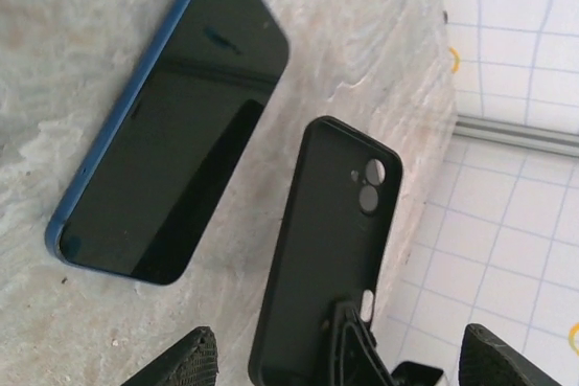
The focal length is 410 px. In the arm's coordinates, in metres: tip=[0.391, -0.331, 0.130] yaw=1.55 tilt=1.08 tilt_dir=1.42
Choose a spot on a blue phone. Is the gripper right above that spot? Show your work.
Blue phone: at (172, 127)
Where the gripper would land: (37, 209)
Gap right in the image ≈ 0.059 m
Gap up in the image ≈ 0.011 m
Image right, in the arm's axes = (cos(yaw), sin(yaw)) = (cos(1.55), sin(1.55)) = (0.021, 1.000)
Image up, in the arm's axes = (-sin(yaw), cos(yaw)) = (-1.000, 0.021)
Move = gap right · image right + gap up · image up = 0.059 · (0.021, 1.000) + 0.011 · (-1.000, 0.021) = (-0.010, 0.059) m
New position = tip + move = (0.391, -0.331) + (-0.010, 0.059) = (0.381, -0.272) m
Distance to move = √((-0.010)² + 0.059²) = 0.060 m
Lined up (within 0.02 m)? 0.060 ≥ 0.02, so no
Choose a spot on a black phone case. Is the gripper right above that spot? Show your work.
Black phone case: at (332, 236)
Where the gripper would land: (37, 209)
Gap right in the image ≈ 0.106 m
Gap up in the image ≈ -0.064 m
Image right, in the arm's axes = (cos(yaw), sin(yaw)) = (cos(1.55), sin(1.55)) = (0.021, 1.000)
Image up, in the arm's axes = (-sin(yaw), cos(yaw)) = (-1.000, 0.021)
Move = gap right · image right + gap up · image up = 0.106 · (0.021, 1.000) + (-0.064) · (-1.000, 0.021) = (0.066, 0.105) m
New position = tip + move = (0.391, -0.331) + (0.066, 0.105) = (0.457, -0.226) m
Distance to move = √(0.066² + 0.105²) = 0.124 m
Lined up (within 0.02 m)? 0.124 ≥ 0.02, so no
